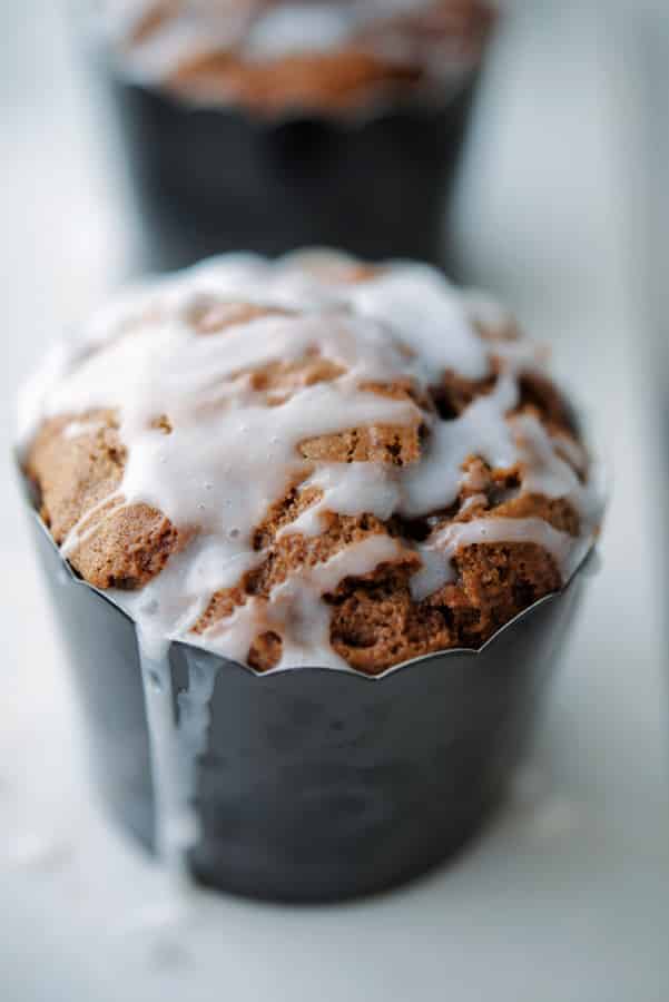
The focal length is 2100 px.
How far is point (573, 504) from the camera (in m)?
0.269
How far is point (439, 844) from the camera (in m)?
0.284
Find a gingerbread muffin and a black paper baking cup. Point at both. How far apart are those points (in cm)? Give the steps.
Gingerbread muffin: pixel (306, 563), depth ≈ 25.4 cm
Black paper baking cup: pixel (316, 749), depth ≈ 26.0 cm
Difference in the image plane ≈ 2.3 cm
Depth difference = 26.0 − 25.4 = 0.6 cm
Total distance = √(difference in the image plane² + depth difference²) = √(2.3² + 0.6²) = 2.4 cm
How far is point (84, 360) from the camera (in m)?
0.283
